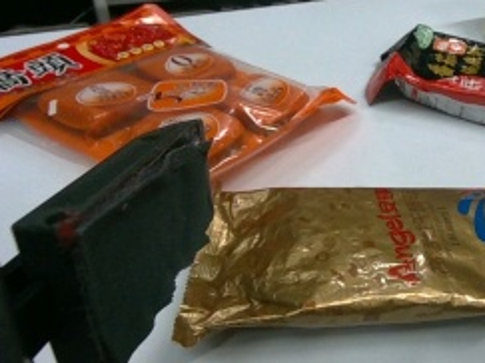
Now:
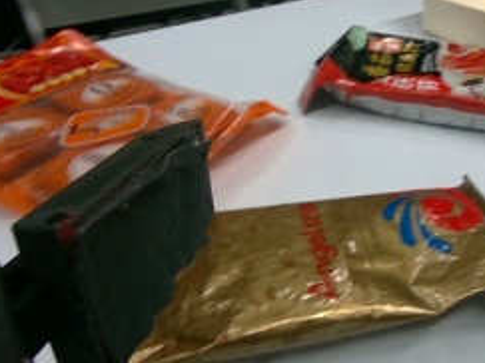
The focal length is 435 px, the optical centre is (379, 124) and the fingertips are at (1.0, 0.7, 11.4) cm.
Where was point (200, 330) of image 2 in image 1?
[285, 295]
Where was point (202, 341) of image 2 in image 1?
[288, 306]
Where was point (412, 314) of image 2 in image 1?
out of view
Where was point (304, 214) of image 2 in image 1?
[380, 199]
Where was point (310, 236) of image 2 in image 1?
[387, 220]
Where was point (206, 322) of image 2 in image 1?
[291, 289]
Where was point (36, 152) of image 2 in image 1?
[125, 113]
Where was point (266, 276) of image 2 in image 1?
[347, 252]
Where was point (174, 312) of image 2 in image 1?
[258, 276]
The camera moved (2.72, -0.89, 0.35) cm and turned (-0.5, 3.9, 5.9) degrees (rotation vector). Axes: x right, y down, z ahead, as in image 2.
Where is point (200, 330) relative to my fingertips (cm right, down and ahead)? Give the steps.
Same point in image 1: (285, 295)
Lens distortion: small
With the camera's turn undone = (285, 295) rotated by (0.5, -3.9, -5.9) degrees = (272, 304)
Disparity in x = 272 − 200 = 72 px
Pixels from centre = 272 − 379 = -107 px
Depth = (focal length × move right − pixels from centre × move ahead) / disparity = (435 × 2.72 − (-107) × 0.35) / 72 = (1183.2 − (-37.45)) / 72 = 1220.65 / 72 = 17.0 cm
Right of the camera = (x − centre x) × depth / focal length = (200 − 379) × 17.0 / 435 = -7.0 cm
Down from the camera = (y − centre y) × depth / focal length = (330 − 124) × 17.0 / 435 = 8.1 cm
Offset = (right, down, depth) − fingertips = (-7.0, 8.1, 17.0) − (1.0, 0.7, 11.4) = (-8.0, 7.4, 5.6) cm
Between the fingers? no
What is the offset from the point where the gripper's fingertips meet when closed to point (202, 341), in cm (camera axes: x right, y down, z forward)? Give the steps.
Same point in image 1: (288, 306)
Lens distortion: small
With the camera's turn undone = (288, 306) rotated by (0.5, -3.9, -5.9) degrees = (276, 314)
Disparity in x = 276 − 202 = 74 px
Pixels from centre = 276 − 379 = -103 px
Depth = (focal length × move right − pixels from centre × move ahead) / disparity = (435 × 2.72 − (-103) × 0.35) / 74 = (1183.2 − (-36.05)) / 74 = 1219.25 / 74 = 16.5 cm
Right of the camera ≈ -6.8 cm
Down from the camera ≈ 8.4 cm
Offset = (right, down, depth) − fingertips = (-6.8, 8.4, 16.5) − (1.0, 0.7, 11.4) = (-7.8, 7.7, 5.1) cm
Between the fingers? no
